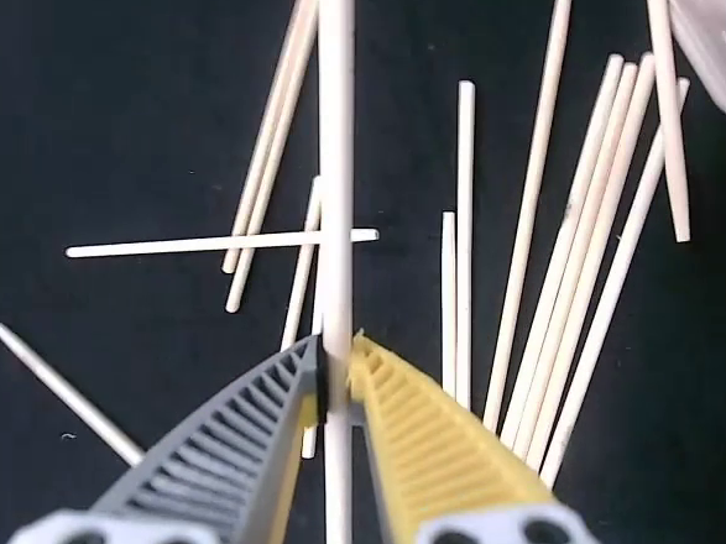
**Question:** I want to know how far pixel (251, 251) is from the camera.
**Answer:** 269 mm

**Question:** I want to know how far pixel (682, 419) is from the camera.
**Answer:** 199 mm

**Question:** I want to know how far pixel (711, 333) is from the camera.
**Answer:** 195 mm

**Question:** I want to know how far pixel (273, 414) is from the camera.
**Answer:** 105 mm

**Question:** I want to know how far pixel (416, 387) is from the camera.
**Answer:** 115 mm

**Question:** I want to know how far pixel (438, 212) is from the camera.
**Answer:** 233 mm

